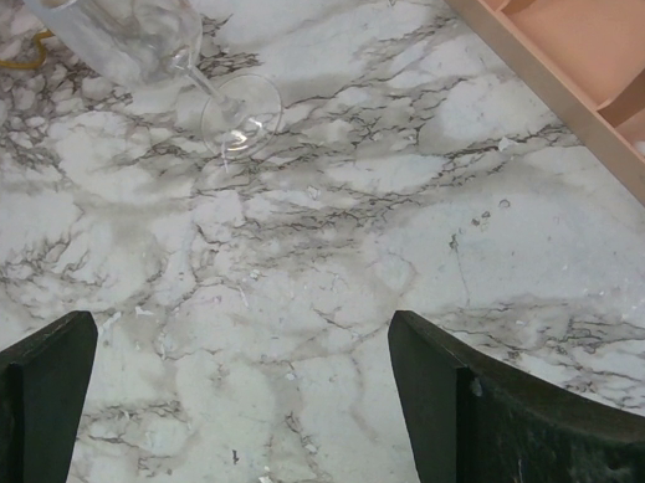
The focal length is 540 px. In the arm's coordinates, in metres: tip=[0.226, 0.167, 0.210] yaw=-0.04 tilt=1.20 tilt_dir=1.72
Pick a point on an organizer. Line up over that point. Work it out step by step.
Organizer: pixel (620, 29)
Going straight down, the gripper lands at: (402, 369)
Gap right in the picture: about 0.134 m
Gap up in the picture: about 0.169 m
Picture right, in the arm's axes = (cos(yaw), sin(yaw)) = (cos(-0.04), sin(-0.04)) = (0.999, -0.040)
Picture up, in the arm's axes = (-sin(yaw), cos(yaw)) = (0.040, 0.999)
Move = gap right * picture right + gap up * picture up = 0.134 * (0.999, -0.040) + 0.169 * (0.040, 0.999) = (0.141, 0.163) m
Goal = tip + move = (0.226, 0.167) + (0.141, 0.163) = (0.367, 0.330) m
Distance to move = sqrt(0.141^2 + 0.163^2) = 0.216 m
Lined up to begin with (within 0.02 m)? 0.216 >= 0.02, so no
